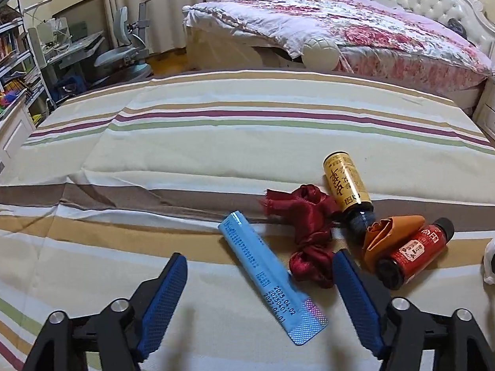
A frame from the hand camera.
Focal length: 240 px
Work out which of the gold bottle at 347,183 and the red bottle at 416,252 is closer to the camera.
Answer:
red bottle
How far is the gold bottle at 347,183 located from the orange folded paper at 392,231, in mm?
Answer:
52
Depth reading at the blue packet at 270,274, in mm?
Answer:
135
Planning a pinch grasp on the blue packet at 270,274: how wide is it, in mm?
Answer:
20
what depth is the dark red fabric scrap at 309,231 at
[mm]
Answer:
137
